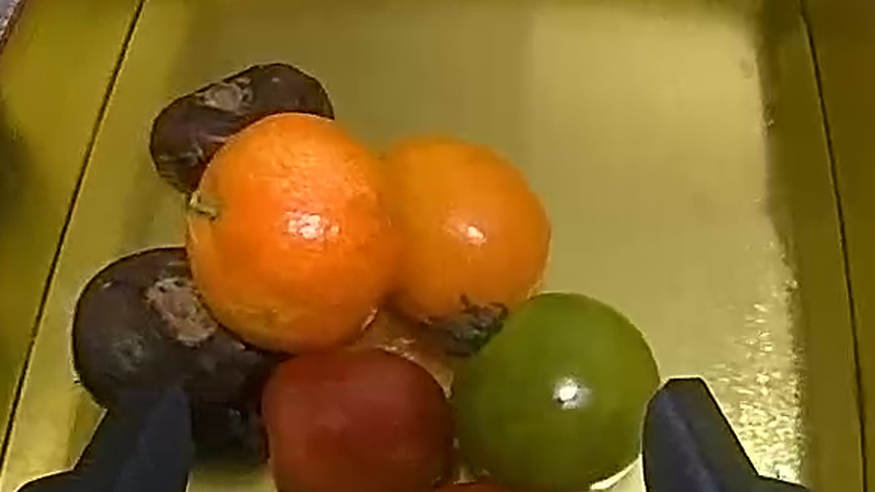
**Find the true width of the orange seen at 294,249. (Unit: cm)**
The orange seen at 294,249: about 3 cm.

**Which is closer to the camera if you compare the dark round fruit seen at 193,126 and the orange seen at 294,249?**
The orange, I think.

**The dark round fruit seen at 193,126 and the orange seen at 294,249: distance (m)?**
About 0.05 m, straight-line.

